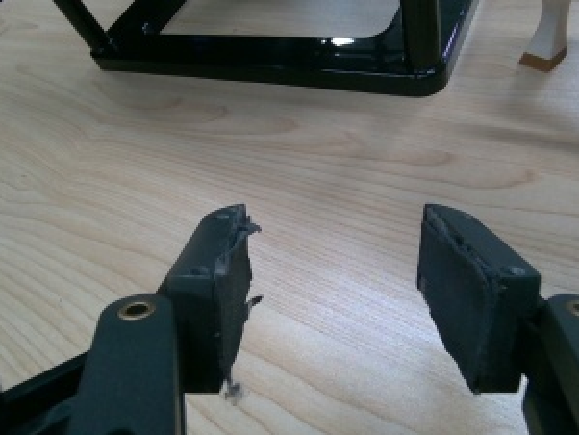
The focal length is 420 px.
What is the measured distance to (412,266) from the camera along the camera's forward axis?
0.16m

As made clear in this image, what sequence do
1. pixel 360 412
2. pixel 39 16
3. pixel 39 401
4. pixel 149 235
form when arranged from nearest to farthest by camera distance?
pixel 39 401 < pixel 360 412 < pixel 149 235 < pixel 39 16

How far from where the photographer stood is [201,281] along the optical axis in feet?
0.23

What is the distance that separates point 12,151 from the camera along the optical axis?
30.9 cm

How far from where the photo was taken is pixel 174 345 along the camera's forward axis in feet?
0.20

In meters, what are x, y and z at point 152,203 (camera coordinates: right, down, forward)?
(-0.075, -0.008, 0.232)

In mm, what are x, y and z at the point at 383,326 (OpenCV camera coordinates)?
(35, 41, 156)

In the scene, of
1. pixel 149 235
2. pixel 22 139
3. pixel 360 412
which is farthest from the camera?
pixel 22 139

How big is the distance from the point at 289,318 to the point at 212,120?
0.451 feet

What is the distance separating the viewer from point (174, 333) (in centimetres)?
6.4

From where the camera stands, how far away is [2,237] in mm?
259

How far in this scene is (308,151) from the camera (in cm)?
21.5

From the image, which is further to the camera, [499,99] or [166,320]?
[499,99]

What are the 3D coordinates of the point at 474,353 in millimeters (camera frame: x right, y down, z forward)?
(34, 25, 75)

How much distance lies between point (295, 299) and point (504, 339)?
109mm

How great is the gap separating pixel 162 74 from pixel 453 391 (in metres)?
0.27

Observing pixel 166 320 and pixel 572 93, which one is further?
pixel 572 93

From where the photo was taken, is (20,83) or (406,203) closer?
(406,203)

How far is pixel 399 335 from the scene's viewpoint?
0.500 ft

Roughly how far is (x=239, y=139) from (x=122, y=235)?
82 millimetres

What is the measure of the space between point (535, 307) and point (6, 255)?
0.27 meters

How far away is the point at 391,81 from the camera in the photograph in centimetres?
21.0

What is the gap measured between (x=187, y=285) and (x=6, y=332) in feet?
0.65
